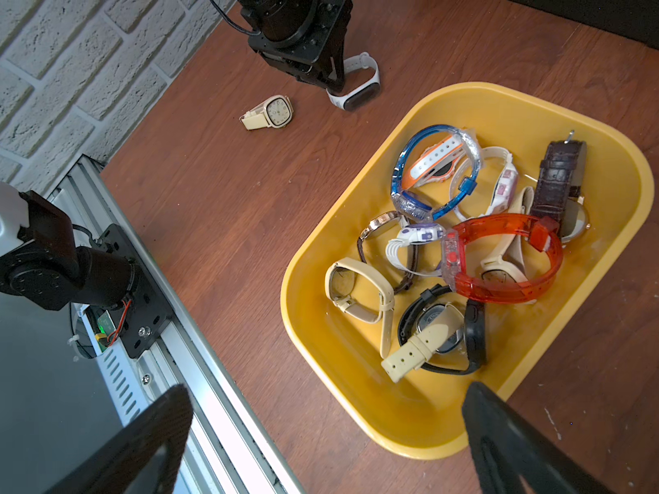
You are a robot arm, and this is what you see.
Where does the storage box at <460, 91> sit, left or right, with respect to the gripper? Use a full sentence.

From the hand's current position, the storage box at <460, 91> is to the right.

Need depth of the storage box at <460, 91> from the camera. Give it in centimeters. Use a full sentence.

Looking through the camera, the storage box at <460, 91> is about 22.2 centimetres away.

